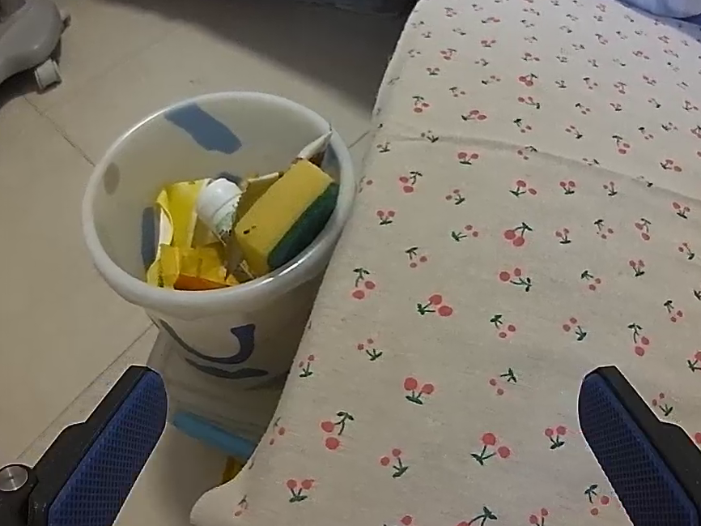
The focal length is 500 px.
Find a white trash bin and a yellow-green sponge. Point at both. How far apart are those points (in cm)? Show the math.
White trash bin: pixel (227, 345), depth ≈ 32.0 cm
Yellow-green sponge: pixel (294, 210), depth ≈ 27.1 cm
Offset across the image ≈ 10.4 cm
Depth offset = 32.0 - 27.1 = 4.9 cm
Total distance = √(offset across the image² + depth offset²) = √(10.4² + 4.9²) = 11.5 cm
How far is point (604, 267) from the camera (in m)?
0.259
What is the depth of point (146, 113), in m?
0.822
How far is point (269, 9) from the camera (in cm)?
105.2
